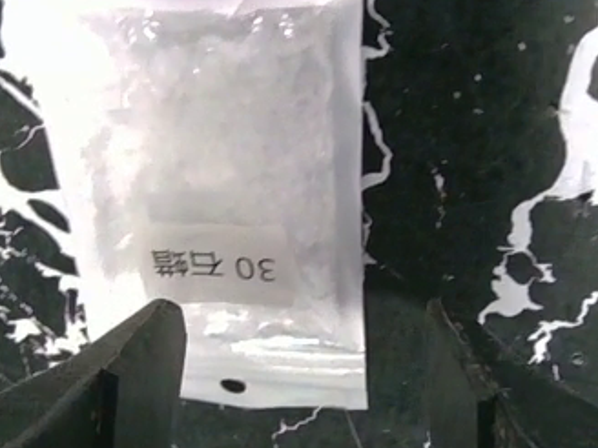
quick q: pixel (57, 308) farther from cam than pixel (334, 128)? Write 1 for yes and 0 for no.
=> 1
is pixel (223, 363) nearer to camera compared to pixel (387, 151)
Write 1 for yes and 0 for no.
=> 0
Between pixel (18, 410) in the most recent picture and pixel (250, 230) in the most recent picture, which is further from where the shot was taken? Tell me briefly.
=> Pixel (250, 230) in the most recent picture, I'd say.
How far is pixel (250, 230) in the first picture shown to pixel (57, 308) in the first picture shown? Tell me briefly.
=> That's roughly 5.6 centimetres.
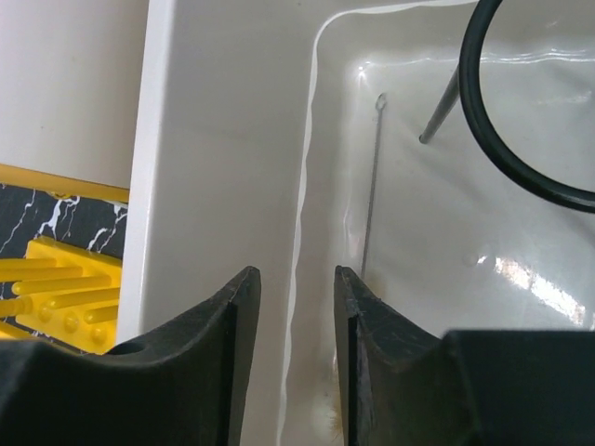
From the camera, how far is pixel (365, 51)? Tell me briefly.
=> 23.7 centimetres.
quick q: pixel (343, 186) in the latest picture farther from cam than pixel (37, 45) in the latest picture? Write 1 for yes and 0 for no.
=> 1
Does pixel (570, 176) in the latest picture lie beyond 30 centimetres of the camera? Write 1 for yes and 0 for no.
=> 0
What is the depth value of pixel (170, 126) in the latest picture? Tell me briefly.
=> Pixel (170, 126) in the latest picture sits about 13.6 centimetres away.
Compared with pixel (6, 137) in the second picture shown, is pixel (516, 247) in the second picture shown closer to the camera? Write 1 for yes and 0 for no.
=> 0
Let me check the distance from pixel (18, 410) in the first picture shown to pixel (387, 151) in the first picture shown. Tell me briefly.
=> About 7.5 centimetres.
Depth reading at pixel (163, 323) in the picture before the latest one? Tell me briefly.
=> Pixel (163, 323) in the picture before the latest one sits about 13.3 centimetres away.
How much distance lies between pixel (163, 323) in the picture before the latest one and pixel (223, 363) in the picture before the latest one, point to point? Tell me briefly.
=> Around 4.1 centimetres.
